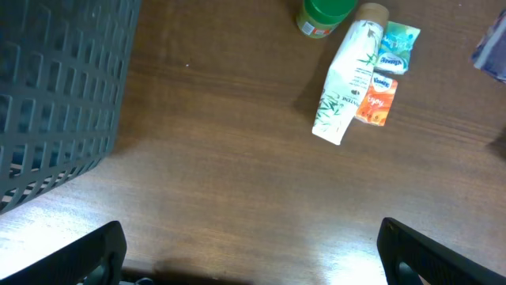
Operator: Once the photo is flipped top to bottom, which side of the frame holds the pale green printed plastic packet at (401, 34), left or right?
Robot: right
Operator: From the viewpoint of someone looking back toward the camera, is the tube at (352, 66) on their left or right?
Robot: left
